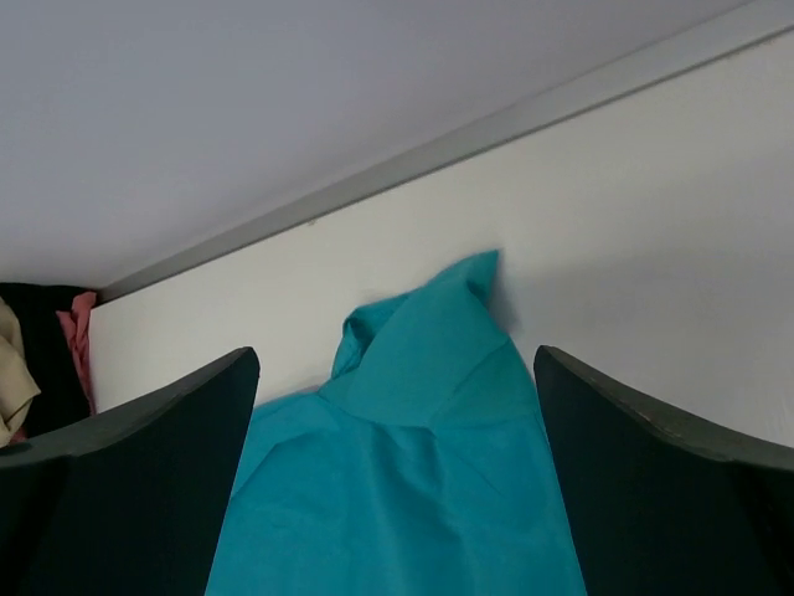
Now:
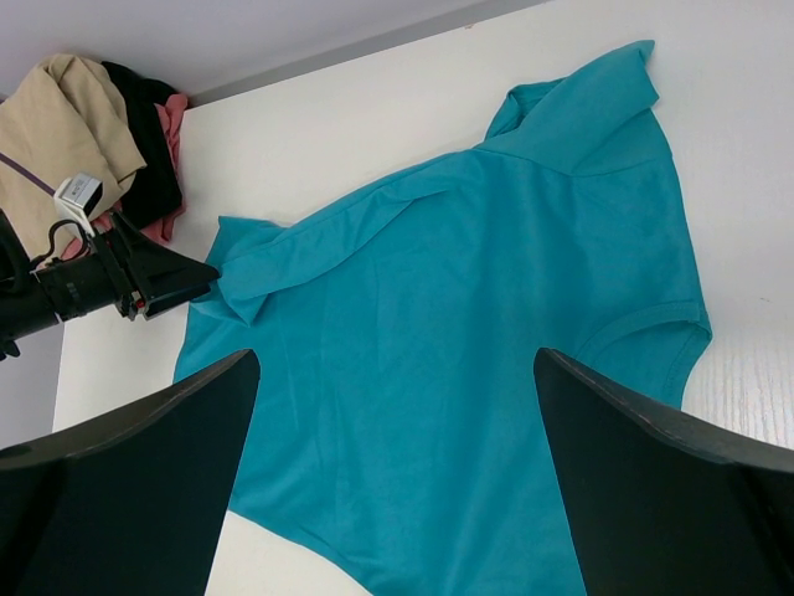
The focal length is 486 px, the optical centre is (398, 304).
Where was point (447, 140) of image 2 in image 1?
[304, 366]
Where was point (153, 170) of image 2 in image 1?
[49, 395]
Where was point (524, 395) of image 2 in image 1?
out of view
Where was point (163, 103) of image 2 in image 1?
[67, 308]
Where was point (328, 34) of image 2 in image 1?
[190, 234]
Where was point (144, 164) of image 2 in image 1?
[38, 391]
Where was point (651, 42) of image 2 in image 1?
[494, 254]
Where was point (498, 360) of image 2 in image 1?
out of view
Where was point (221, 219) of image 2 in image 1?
hidden
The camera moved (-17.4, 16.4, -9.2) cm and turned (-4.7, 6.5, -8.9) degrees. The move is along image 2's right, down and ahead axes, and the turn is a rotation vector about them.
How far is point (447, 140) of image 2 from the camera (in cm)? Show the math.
In image 1: (304, 366)
Lens distortion: small
Corrected for the turn = (304, 366) rotated by (4.7, -6.5, 8.9) degrees = (241, 307)
Parallax in x = 241 - 447 = -206 px
Pixels from centre = 241 - 398 = -157 px
Depth = (focal length * move right - pixels from centre * move ahead) / parallax = (486 * (-17.4) - (-157) * (-9.2)) / (-206) = (-8456.4 - 1444.4) / (-206) = -9900.8 / (-206) = 48.1 cm
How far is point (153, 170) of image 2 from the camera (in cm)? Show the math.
In image 1: (49, 395)
Lens distortion: small
Corrected for the turn = (49, 395) rotated by (4.7, -6.5, 8.9) degrees = (-47, 297)
Parallax in x = -47 - 153 = -200 px
Pixels from centre = -47 - 398 = -445 px
Depth = (focal length * move right - pixels from centre * move ahead) / parallax = (486 * (-17.4) - (-445) * (-9.2)) / (-200) = (-8456.4 - 4094) / (-200) = -12550.4 / (-200) = 62.8 cm
